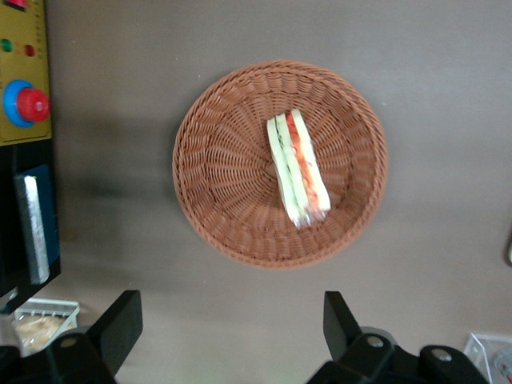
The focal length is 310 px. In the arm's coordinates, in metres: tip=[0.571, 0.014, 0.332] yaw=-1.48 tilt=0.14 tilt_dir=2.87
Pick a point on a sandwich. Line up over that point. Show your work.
Sandwich: at (298, 166)
Going straight down, the gripper lands at: (259, 169)
Error right in the picture ≈ 0.051 m
Error up in the picture ≈ 0.020 m
Picture right, in the arm's axes = (cos(yaw), sin(yaw)) = (cos(-1.48), sin(-1.48)) = (0.091, -0.996)
Picture up, in the arm's axes = (-sin(yaw), cos(yaw)) = (0.996, 0.091)
Move = error right × picture right + error up × picture up = 0.051 × (0.091, -0.996) + 0.020 × (0.996, 0.091) = (0.025, -0.049) m
Target = tip + move = (0.571, 0.014) + (0.025, -0.049) = (0.596, -0.035) m
Length of the move = √(0.025² + (-0.049)²) = 0.055 m
Lined up already (within 0.02 m)? 0.055 ≥ 0.02, so no
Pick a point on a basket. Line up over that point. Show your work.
Basket: at (232, 168)
Going straight down, the gripper lands at: (259, 169)
Error right in the picture ≈ -0.040 m
Error up in the picture ≈ 0.002 m
Picture right, in the arm's axes = (cos(yaw), sin(yaw)) = (cos(-1.48), sin(-1.48)) = (0.091, -0.996)
Picture up, in the arm's axes = (-sin(yaw), cos(yaw)) = (0.996, 0.091)
Move = error right × picture right + error up × picture up = -0.040 × (0.091, -0.996) + 0.002 × (0.996, 0.091) = (-0.002, 0.040) m
Target = tip + move = (0.571, 0.014) + (-0.002, 0.040) = (0.569, 0.054) m
Length of the move = √((-0.002)² + 0.040²) = 0.040 m
Lined up already (within 0.02 m)? 0.040 ≥ 0.02, so no
